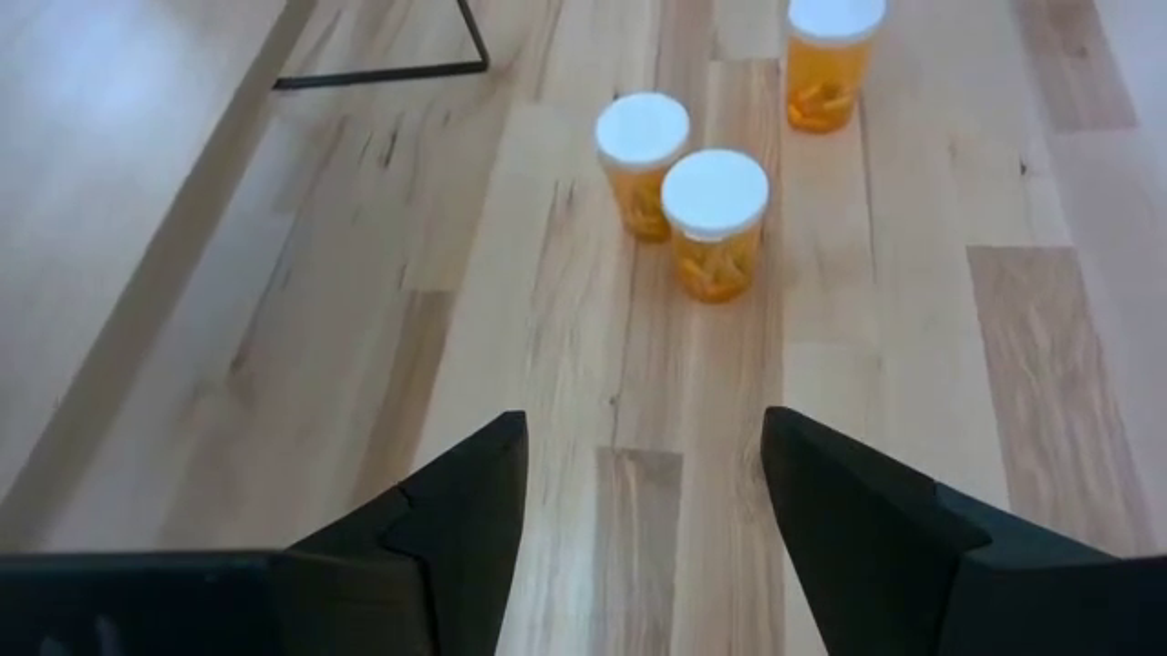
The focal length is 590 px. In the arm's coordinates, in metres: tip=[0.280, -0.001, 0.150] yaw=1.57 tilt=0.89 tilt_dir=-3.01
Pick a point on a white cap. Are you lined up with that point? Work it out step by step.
White cap: at (715, 192)
Where the gripper would land if lowered straight down: (679, 574)
Error right in the picture ≈ 0.030 m
Error up in the picture ≈ 0.141 m
Picture right, in the arm's axes = (cos(yaw), sin(yaw)) = (cos(1.57), sin(1.57)) = (0.001, 1.000)
Picture up, in the arm's axes = (-sin(yaw), cos(yaw)) = (-1.000, 0.001)
Move = error right · picture right + error up · picture up = 0.030 · (0.001, 1.000) + 0.141 · (-1.000, 0.001) = (-0.141, 0.030) m
Goal = tip + move = (0.280, -0.001) + (-0.141, 0.030) = (0.139, 0.029) m
Length of the move = √((-0.141)² + 0.030²) = 0.144 m
Lined up (within 0.02 m)? 0.144 ≥ 0.02, so no
